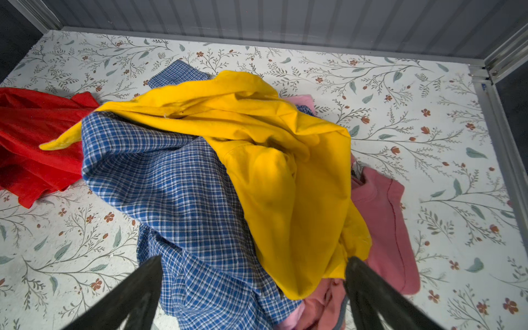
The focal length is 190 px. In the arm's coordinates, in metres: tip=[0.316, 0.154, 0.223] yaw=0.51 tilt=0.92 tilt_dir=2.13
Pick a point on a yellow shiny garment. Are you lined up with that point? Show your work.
Yellow shiny garment: at (280, 159)
Going straight down, the gripper lands at: (259, 262)
Offset right in the image ≈ 0.021 m
Offset up in the image ≈ 0.074 m
Image right, in the arm's axes = (cos(yaw), sin(yaw)) = (cos(0.51), sin(0.51)) = (0.873, 0.488)
Image up, in the arm's axes = (-sin(yaw), cos(yaw)) = (-0.488, 0.873)
Move = offset right × image right + offset up × image up = 0.021 × (0.873, 0.488) + 0.074 × (-0.488, 0.873) = (-0.018, 0.075) m
Goal = tip + move = (0.316, 0.154) + (-0.018, 0.075) = (0.298, 0.229) m
Length of the move = √((-0.018)² + 0.075²) = 0.077 m
Lined up (within 0.02 m)? 0.077 ≥ 0.02, so no
